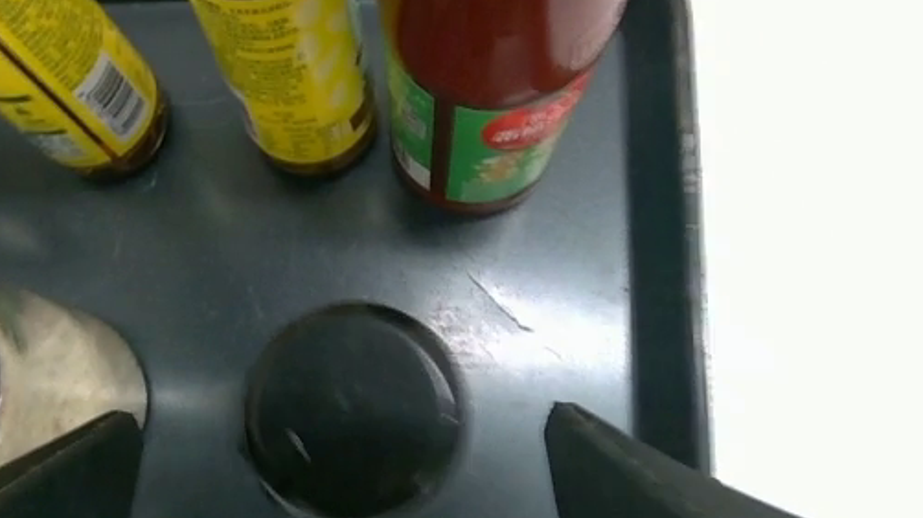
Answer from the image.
Prompt: How far must you still advance to be level with the red bottle?
Response: 4.9 cm

Prompt: How far left/right must the TCP travel to sit in line with the red bottle?
Response: 3.1 cm to the right

